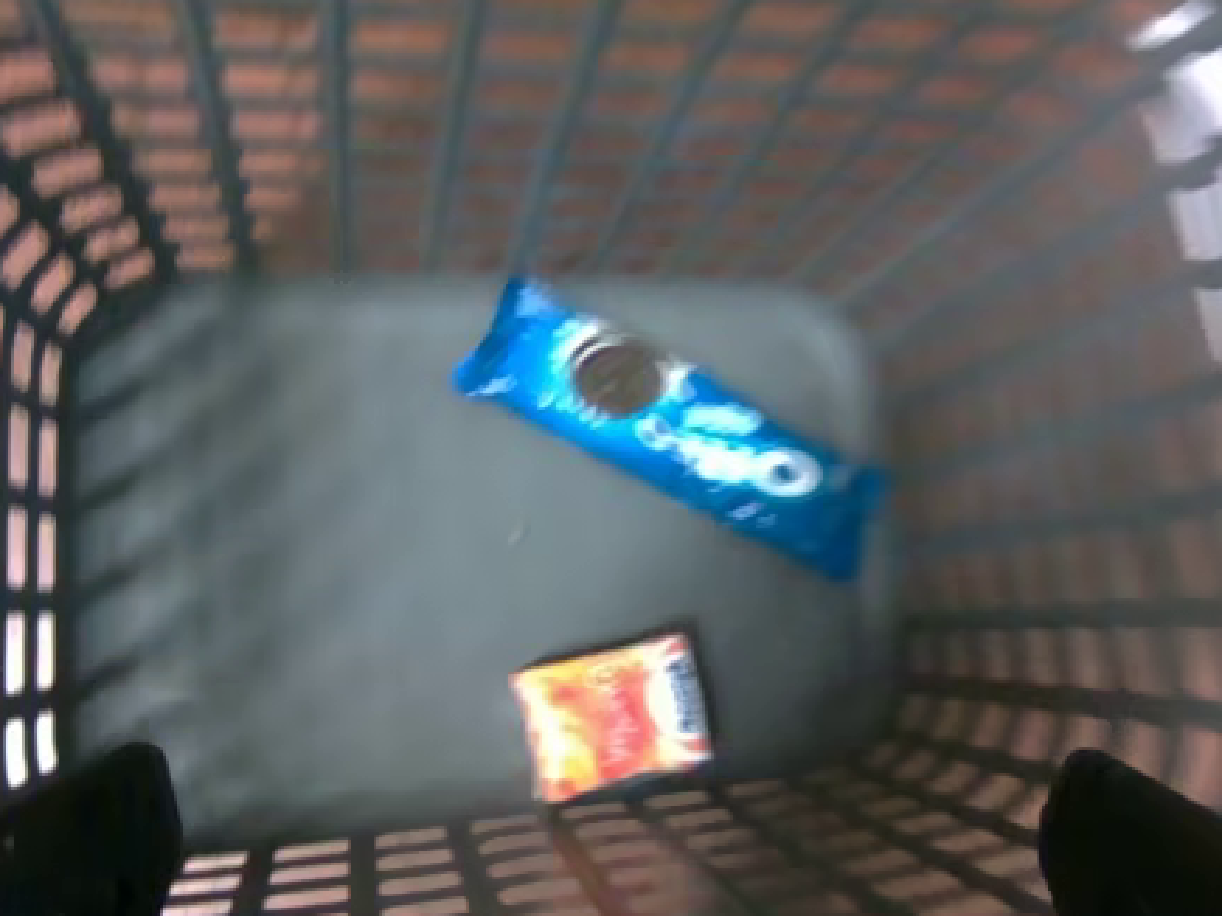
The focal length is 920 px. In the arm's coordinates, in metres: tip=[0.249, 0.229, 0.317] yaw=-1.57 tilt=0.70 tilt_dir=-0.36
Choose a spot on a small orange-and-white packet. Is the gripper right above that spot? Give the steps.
Small orange-and-white packet: at (613, 701)
Where the gripper would land: (391, 684)
Error right in the image ~ 0.086 m
Error up in the image ~ -0.005 m
Image right, in the arm's axes = (cos(yaw), sin(yaw)) = (cos(-1.57), sin(-1.57)) = (0.001, -1.000)
Image up, in the arm's axes = (-sin(yaw), cos(yaw)) = (1.000, 0.001)
Move = error right * image right + error up * image up = 0.086 * (0.001, -1.000) + (-0.005) * (1.000, 0.001) = (-0.005, -0.086) m
Target = tip + move = (0.249, 0.229) + (-0.005, -0.086) = (0.244, 0.143) m
Length of the move = sqrt((-0.005)**2 + (-0.086)**2) = 0.086 m
Lined up (within 0.02 m)? 0.086 >= 0.02, so no
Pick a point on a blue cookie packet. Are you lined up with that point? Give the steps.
Blue cookie packet: at (571, 372)
Where the gripper would land: (391, 684)
Error right in the image ~ 0.068 m
Error up in the image ~ 0.133 m
Image right, in the arm's axes = (cos(yaw), sin(yaw)) = (cos(-1.57), sin(-1.57)) = (0.001, -1.000)
Image up, in the arm's axes = (-sin(yaw), cos(yaw)) = (1.000, 0.001)
Move = error right * image right + error up * image up = 0.068 * (0.001, -1.000) + 0.133 * (1.000, 0.001) = (0.133, -0.068) m
Target = tip + move = (0.249, 0.229) + (0.133, -0.068) = (0.382, 0.161) m
Length of the move = sqrt(0.133**2 + (-0.068)**2) = 0.149 m
Lined up (within 0.02 m)? 0.149 >= 0.02, so no
